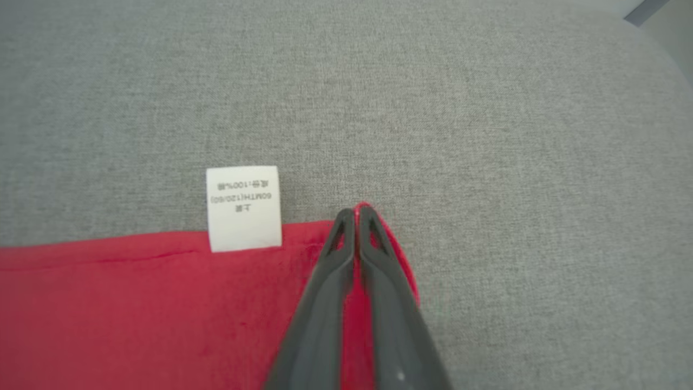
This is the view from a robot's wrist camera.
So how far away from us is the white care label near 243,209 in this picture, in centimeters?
10.0 cm.

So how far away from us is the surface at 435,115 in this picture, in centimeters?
14.0 cm.

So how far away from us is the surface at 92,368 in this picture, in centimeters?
9.0 cm.

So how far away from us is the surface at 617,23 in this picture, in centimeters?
19.4 cm.

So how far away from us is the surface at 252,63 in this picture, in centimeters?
13.8 cm.

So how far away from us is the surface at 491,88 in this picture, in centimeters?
15.0 cm.

